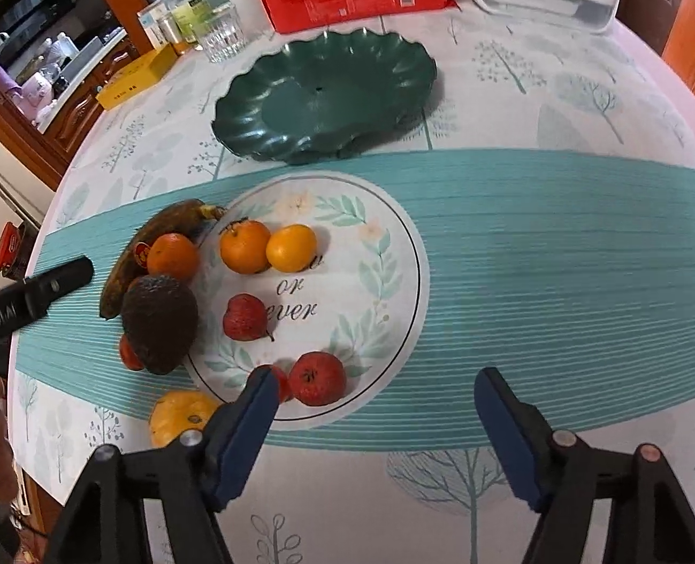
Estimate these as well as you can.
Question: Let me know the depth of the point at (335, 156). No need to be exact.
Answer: The depth is 0.28 m.

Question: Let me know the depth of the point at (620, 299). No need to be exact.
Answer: The depth is 0.18 m.

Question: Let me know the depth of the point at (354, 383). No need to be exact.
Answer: The depth is 0.20 m.

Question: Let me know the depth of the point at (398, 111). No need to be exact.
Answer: The depth is 0.25 m.

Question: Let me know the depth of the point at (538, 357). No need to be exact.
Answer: The depth is 0.18 m.

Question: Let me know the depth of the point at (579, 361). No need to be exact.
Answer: The depth is 0.17 m.

